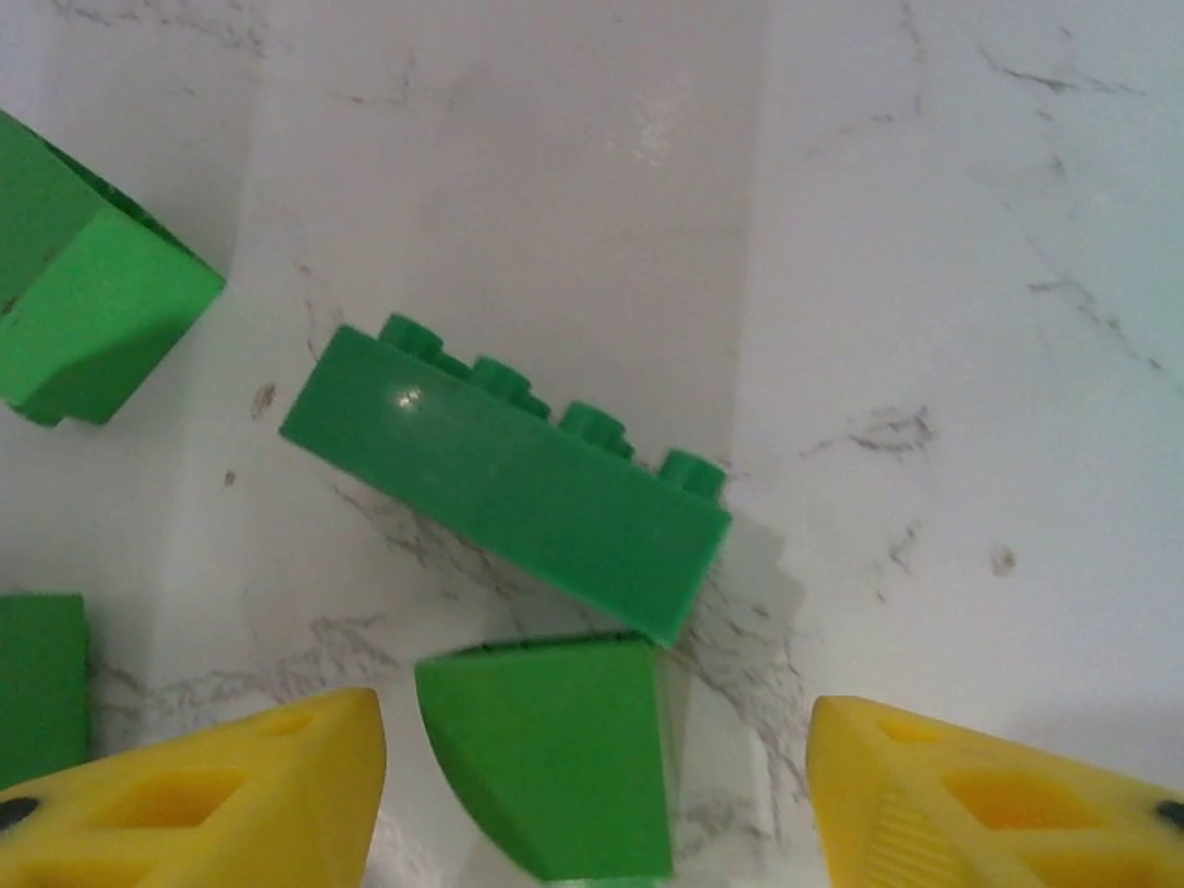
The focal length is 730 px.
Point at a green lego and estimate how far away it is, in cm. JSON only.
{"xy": [454, 439], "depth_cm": 10.1}
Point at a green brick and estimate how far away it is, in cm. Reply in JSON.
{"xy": [548, 735], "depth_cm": 9.2}
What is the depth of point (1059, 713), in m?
0.112
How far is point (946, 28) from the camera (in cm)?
13.5
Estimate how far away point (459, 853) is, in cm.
12.0
